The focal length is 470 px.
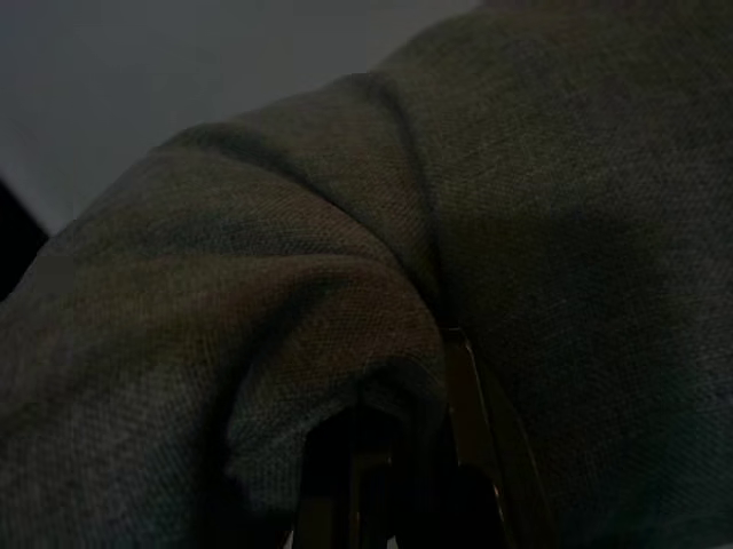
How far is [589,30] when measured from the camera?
0.092m

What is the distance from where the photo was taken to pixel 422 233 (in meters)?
0.093

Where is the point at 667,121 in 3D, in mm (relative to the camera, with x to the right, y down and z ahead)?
(53, -27, 83)

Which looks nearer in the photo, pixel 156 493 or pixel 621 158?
pixel 156 493

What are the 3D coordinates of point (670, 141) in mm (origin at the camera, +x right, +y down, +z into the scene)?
(53, -24, 82)

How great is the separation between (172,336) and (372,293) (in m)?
0.030

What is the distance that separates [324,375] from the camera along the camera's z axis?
0.063m

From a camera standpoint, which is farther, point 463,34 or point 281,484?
point 463,34

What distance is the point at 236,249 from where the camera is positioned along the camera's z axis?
0.272ft

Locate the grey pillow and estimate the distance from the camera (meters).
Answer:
[344, 286], 0.073 meters

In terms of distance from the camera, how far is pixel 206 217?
88mm

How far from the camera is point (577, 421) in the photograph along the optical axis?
0.264 ft

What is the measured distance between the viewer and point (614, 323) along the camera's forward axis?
8.1 cm

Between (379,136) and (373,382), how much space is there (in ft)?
0.190

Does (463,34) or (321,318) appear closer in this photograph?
(321,318)

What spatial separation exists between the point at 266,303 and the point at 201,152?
0.191 feet

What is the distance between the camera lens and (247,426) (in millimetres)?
62
